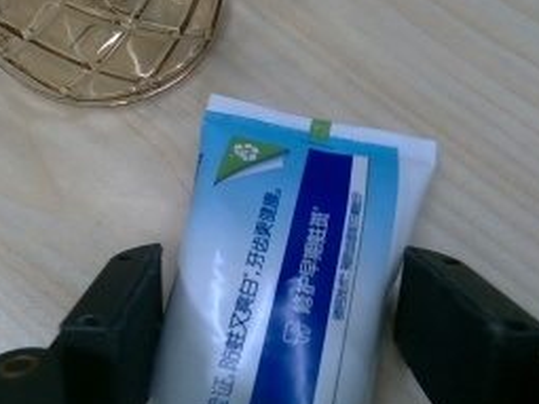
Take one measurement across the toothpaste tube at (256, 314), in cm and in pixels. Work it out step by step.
Actual size ≈ 3.9 cm
Edge pixels: (171, 295), (377, 341)
Apparent size = √((377 − 171)² + (341 − 295)²) = 211 px
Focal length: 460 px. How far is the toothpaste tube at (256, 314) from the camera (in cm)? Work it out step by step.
Distance = focal length × actual size ÷ apparent size = 460 × 3.9 ÷ 211 = 8.5 cm
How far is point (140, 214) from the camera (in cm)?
11.7
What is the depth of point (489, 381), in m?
0.066
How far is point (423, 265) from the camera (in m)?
0.083
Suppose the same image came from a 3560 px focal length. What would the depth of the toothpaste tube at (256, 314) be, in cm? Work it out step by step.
Distance = focal length × actual size ÷ apparent size = 3560 × 3.9 ÷ 211 = 65.8 cm
